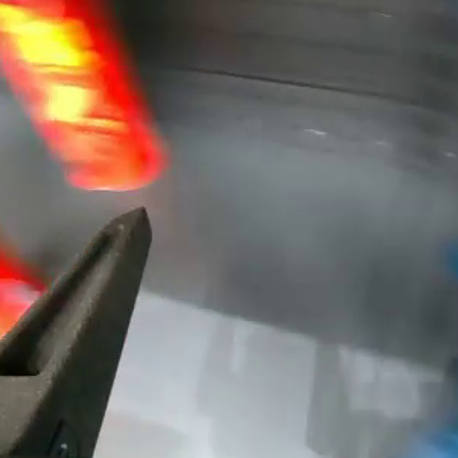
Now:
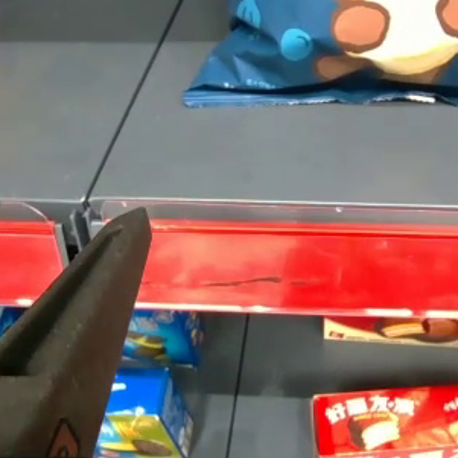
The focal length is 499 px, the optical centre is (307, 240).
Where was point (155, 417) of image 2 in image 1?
out of view
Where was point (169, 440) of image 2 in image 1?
out of view
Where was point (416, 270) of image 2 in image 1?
out of view
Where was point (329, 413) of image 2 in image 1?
out of view
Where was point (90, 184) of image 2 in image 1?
out of view
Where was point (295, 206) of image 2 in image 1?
out of view
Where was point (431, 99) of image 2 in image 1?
out of view
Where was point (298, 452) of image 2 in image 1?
out of view
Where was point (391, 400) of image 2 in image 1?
out of view
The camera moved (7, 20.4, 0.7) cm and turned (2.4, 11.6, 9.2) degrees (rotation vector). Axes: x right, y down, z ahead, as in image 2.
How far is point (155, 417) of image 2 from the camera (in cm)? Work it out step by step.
Match in image 1: out of view, so can't triangulate
Depth by eye ~ 45.6 cm
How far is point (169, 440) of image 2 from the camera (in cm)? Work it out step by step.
Match in image 1: out of view, so can't triangulate
Depth by eye ~ 49.0 cm
